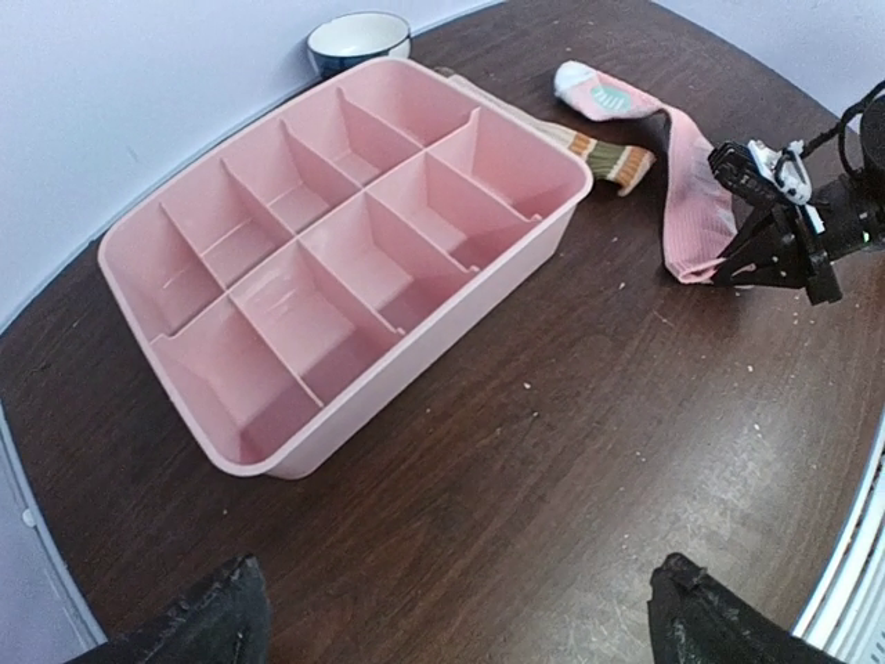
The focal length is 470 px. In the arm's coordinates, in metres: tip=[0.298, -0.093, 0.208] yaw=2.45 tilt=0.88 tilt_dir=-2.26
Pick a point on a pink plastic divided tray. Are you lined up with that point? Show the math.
Pink plastic divided tray: pixel (302, 270)
Where the gripper would land if lowered straight down: (459, 569)
Gap right in the picture ≈ -0.115 m
Gap up in the picture ≈ 0.197 m
Picture right, in the arm's axes = (cos(yaw), sin(yaw)) = (cos(2.45), sin(2.45)) = (-0.770, 0.638)
Picture up, in the arm's axes = (-sin(yaw), cos(yaw)) = (-0.638, -0.770)
Move = gap right × picture right + gap up × picture up = -0.115 × (-0.770, 0.638) + 0.197 × (-0.638, -0.770) = (-0.037, -0.225) m
Target = tip + move = (0.298, -0.093) + (-0.037, -0.225) = (0.261, -0.318) m
Distance to move = √((-0.037)² + (-0.225)²) = 0.228 m
Lined up (within 0.02 m)? 0.228 ≥ 0.02, so no
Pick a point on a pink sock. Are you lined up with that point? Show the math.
Pink sock: pixel (699, 220)
Where the gripper would land if lowered straight down: (459, 569)
Gap right in the picture ≈ 0.225 m
Gap up in the picture ≈ 0.285 m
Picture right, in the arm's axes = (cos(yaw), sin(yaw)) = (cos(2.45), sin(2.45)) = (-0.770, 0.638)
Picture up, in the arm's axes = (-sin(yaw), cos(yaw)) = (-0.638, -0.770)
Move = gap right × picture right + gap up × picture up = 0.225 × (-0.770, 0.638) + 0.285 × (-0.638, -0.770) = (-0.355, -0.076) m
Target = tip + move = (0.298, -0.093) + (-0.355, -0.076) = (-0.057, -0.169) m
Distance to move = √((-0.355)² + (-0.076)²) = 0.363 m
Lined up (within 0.02 m)? 0.363 ≥ 0.02, so no
